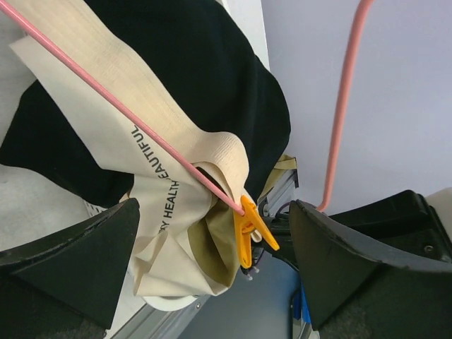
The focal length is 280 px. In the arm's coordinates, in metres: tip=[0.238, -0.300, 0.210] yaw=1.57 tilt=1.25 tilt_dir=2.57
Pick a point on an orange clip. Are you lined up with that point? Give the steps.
Orange clip: at (250, 222)
Spot straight below the gripper: (44, 194)
Error right in the image ≈ 0.057 m
Error up in the image ≈ -0.016 m
Image right, in the arm's axes = (cos(yaw), sin(yaw)) = (cos(1.57), sin(1.57)) = (0.001, 1.000)
Image up, in the arm's axes = (-sin(yaw), cos(yaw)) = (-1.000, 0.001)
Move = error right × image right + error up × image up = 0.057 × (0.001, 1.000) + (-0.016) × (-1.000, 0.001) = (0.016, 0.057) m
Goal = tip + move = (0.238, -0.300) + (0.016, 0.057) = (0.254, -0.243) m
Length of the move = √(0.016² + 0.057²) = 0.059 m
Lined up (within 0.02 m)? 0.059 ≥ 0.02, so no
